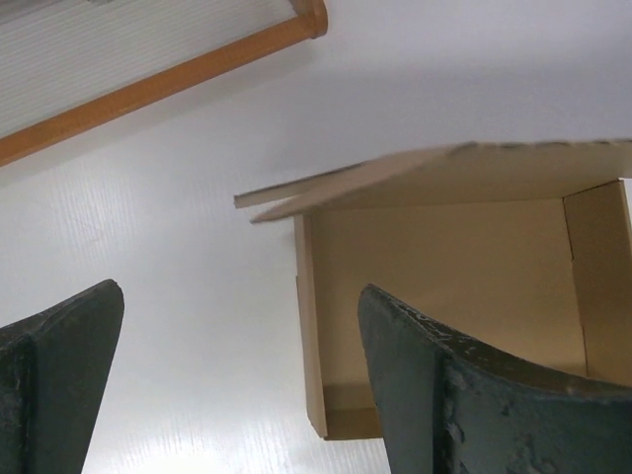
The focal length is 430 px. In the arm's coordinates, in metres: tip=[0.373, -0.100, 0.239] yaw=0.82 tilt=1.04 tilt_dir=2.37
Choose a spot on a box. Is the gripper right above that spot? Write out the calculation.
Box: pixel (482, 227)
Spot straight below the gripper: (238, 299)
Gap right in the picture ≈ 0.220 m
Gap up in the picture ≈ 0.066 m
Picture right, in the arm's axes = (cos(yaw), sin(yaw)) = (cos(0.82), sin(0.82)) = (0.682, 0.731)
Picture up, in the arm's axes = (-sin(yaw), cos(yaw)) = (-0.731, 0.682)
Move = gap right · picture right + gap up · picture up = 0.220 · (0.682, 0.731) + 0.066 · (-0.731, 0.682) = (0.102, 0.206) m
Target = tip + move = (0.373, -0.100) + (0.102, 0.206) = (0.475, 0.106) m
Distance to move = √(0.102² + 0.206²) = 0.230 m
Lined up (within 0.02 m)? 0.230 ≥ 0.02, so no
